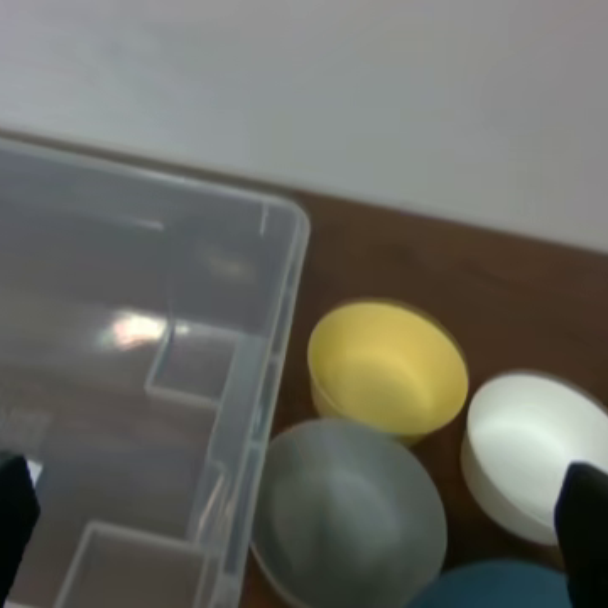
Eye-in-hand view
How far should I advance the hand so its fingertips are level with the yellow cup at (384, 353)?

Approx. 0.321 m

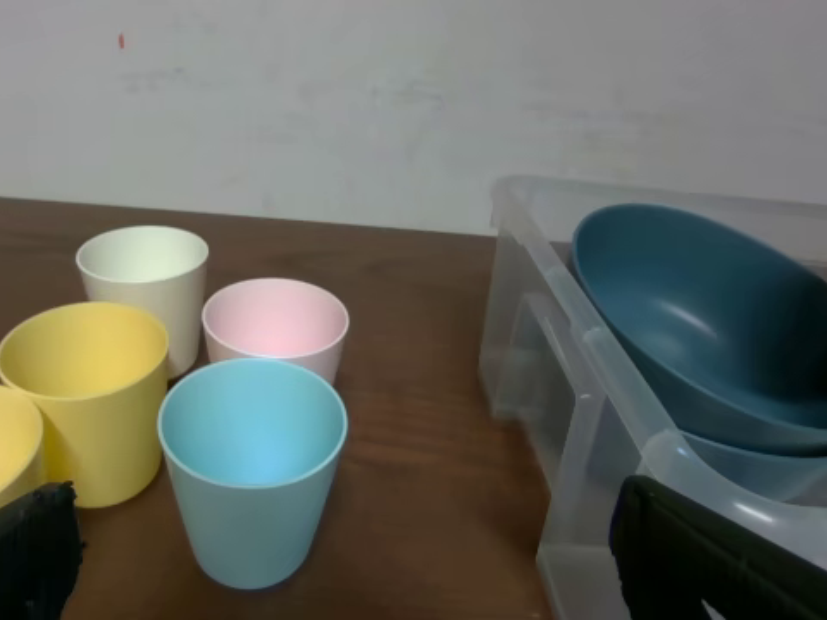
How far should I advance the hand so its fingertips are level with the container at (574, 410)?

Approx. 0.122 m

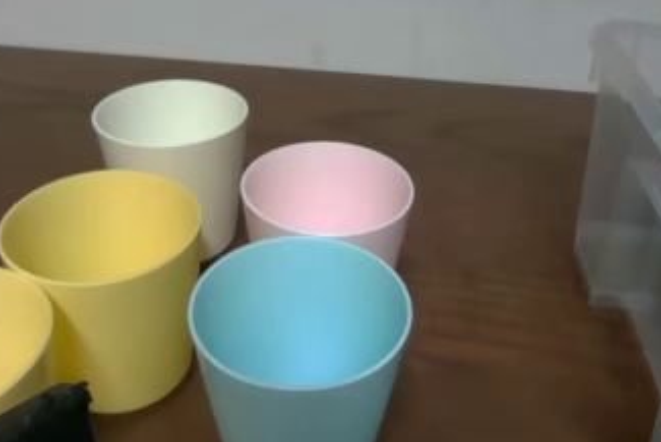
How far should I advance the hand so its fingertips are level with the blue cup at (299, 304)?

Approx. 0.157 m

